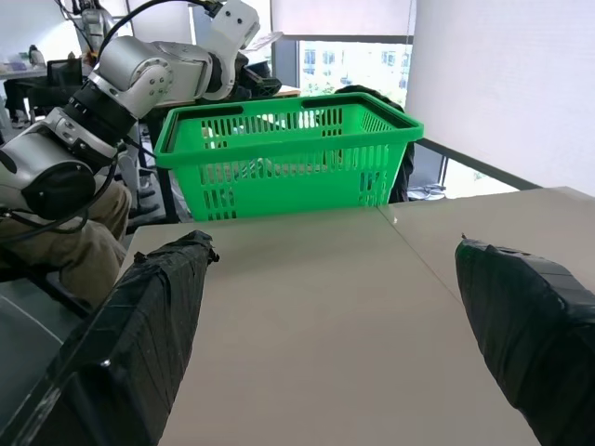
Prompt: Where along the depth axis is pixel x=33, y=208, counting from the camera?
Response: 12.7 inches

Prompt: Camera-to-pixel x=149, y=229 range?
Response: 18.9 inches

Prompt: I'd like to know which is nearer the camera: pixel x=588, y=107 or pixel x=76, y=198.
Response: pixel x=76, y=198

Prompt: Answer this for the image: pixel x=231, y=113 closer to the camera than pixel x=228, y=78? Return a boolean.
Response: false

